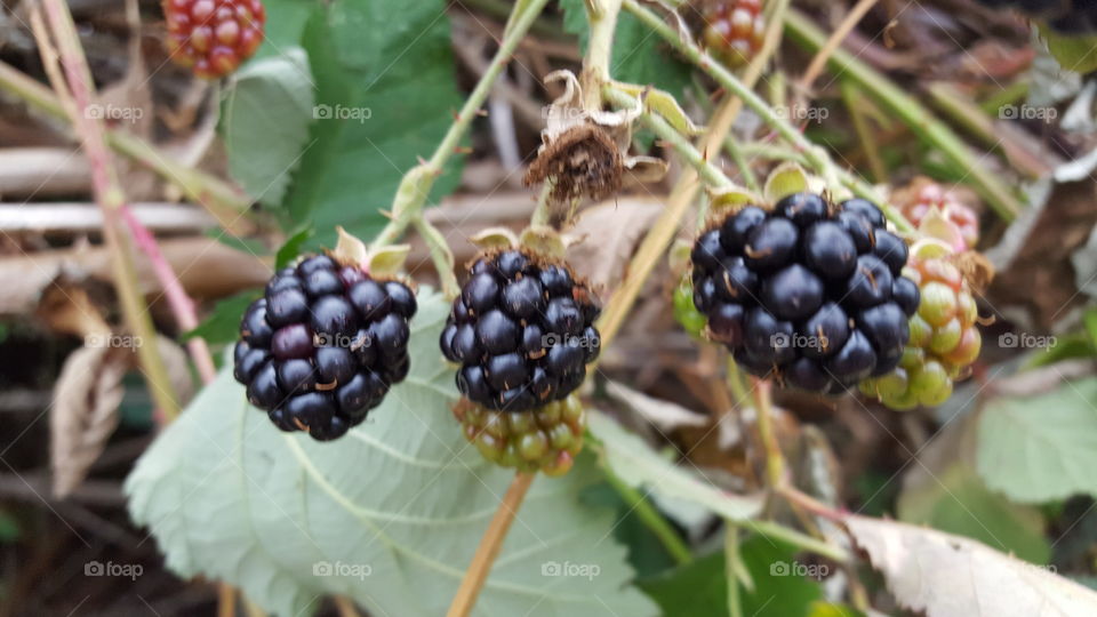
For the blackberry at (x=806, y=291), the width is 21 mm.
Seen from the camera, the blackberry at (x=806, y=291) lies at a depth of 105 mm.
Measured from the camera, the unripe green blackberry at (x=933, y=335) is 116 mm away.
